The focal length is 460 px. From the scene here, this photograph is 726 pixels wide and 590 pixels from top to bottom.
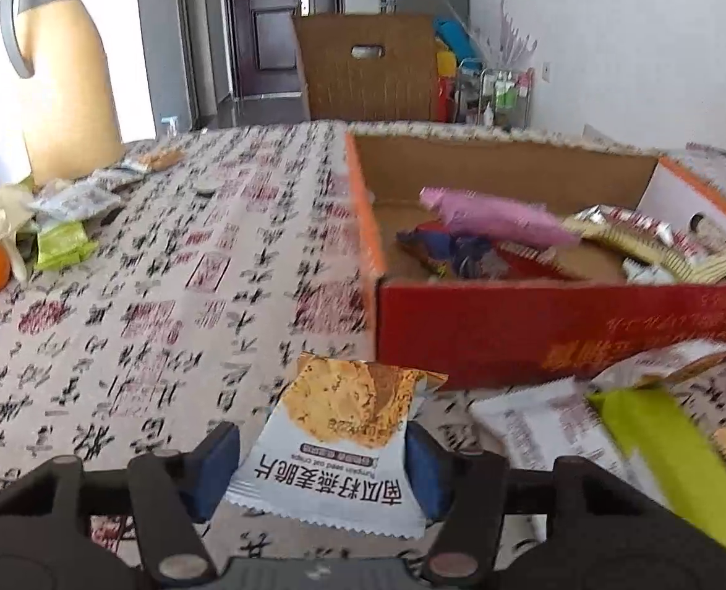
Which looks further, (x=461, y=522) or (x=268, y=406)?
(x=268, y=406)

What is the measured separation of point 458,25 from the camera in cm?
229.9

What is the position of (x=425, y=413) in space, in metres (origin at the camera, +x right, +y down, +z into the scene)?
(0.032, 0.058, 0.222)

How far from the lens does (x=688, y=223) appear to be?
0.353 m

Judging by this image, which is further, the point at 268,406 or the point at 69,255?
the point at 69,255

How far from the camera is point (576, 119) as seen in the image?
5.084 ft

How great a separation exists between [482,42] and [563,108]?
1.094 meters

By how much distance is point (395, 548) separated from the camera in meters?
0.163

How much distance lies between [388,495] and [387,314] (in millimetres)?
90

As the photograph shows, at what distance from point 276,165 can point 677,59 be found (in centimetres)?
117.4

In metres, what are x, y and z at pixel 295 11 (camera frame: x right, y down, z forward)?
(-0.601, -2.839, 3.959)

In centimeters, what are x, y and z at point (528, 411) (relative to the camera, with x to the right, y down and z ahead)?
(8.0, 5.5, 20.7)

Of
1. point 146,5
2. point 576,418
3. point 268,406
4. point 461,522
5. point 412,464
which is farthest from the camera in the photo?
point 146,5

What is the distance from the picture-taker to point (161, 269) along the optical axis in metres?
0.328

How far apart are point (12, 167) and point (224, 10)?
262.6 cm

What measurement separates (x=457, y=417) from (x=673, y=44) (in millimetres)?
1325

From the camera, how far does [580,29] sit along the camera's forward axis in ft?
4.590

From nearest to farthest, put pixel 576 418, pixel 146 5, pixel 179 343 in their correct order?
pixel 576 418
pixel 179 343
pixel 146 5

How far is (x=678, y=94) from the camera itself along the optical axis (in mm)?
962

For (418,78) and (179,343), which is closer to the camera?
(179,343)

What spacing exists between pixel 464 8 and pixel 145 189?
9.565ft

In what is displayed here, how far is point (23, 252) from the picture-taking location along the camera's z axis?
1.122 ft

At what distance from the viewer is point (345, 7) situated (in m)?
3.967
